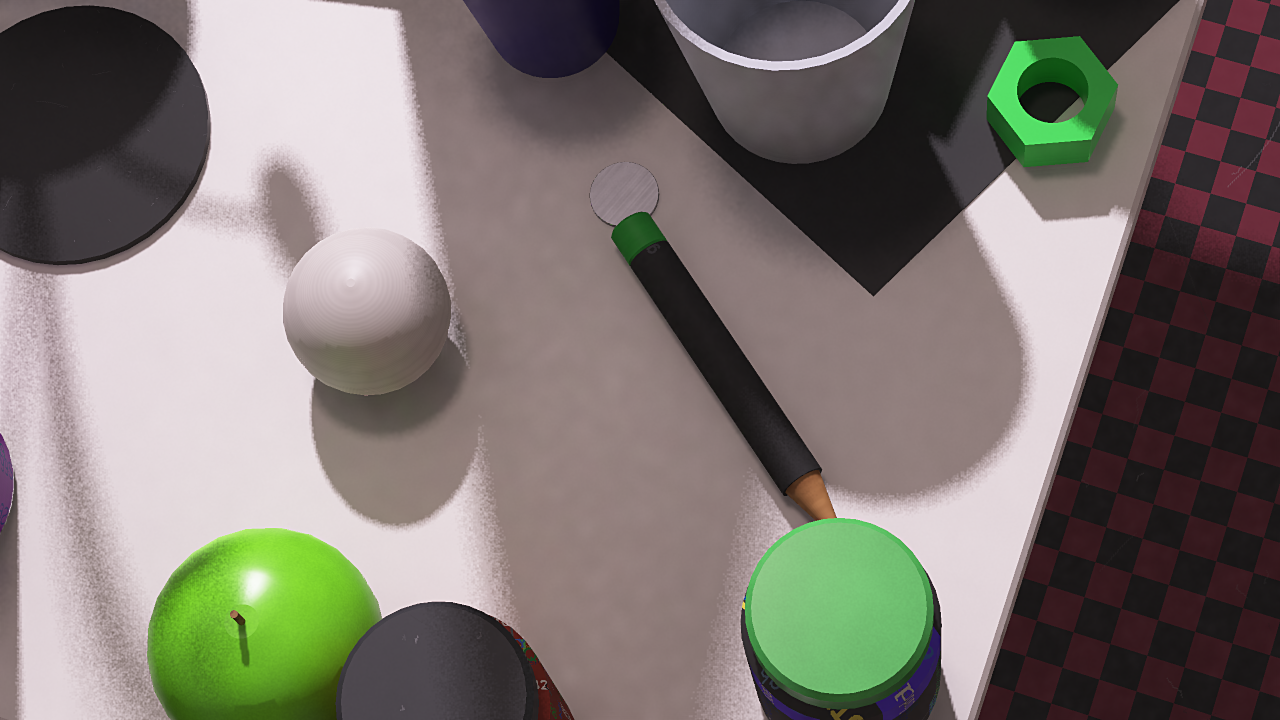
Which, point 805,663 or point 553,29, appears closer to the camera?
point 805,663

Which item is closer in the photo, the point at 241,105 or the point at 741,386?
the point at 741,386

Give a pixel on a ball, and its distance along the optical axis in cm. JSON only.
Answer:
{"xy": [366, 311], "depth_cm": 92.1}

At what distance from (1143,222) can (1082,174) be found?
66.9 centimetres

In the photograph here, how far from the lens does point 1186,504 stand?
157.0 centimetres

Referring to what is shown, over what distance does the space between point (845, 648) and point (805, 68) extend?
7.13 inches

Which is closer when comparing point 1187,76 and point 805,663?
point 805,663

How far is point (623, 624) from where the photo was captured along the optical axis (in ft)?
3.070

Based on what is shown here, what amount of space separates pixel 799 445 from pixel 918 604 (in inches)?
4.62

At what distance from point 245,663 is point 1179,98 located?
0.923m

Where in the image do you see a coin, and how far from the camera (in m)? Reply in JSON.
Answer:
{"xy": [623, 192], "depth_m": 0.982}

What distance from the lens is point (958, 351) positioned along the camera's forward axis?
954 mm

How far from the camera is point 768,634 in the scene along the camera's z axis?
83.2cm

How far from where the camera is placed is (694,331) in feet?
3.115

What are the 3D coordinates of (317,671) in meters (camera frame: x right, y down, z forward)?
(-0.101, 0.097, 0.878)

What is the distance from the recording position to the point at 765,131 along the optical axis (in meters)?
0.945

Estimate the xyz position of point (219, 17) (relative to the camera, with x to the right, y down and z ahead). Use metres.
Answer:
(-0.153, -0.125, 1.021)

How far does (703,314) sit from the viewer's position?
951 millimetres

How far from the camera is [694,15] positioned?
95.3cm
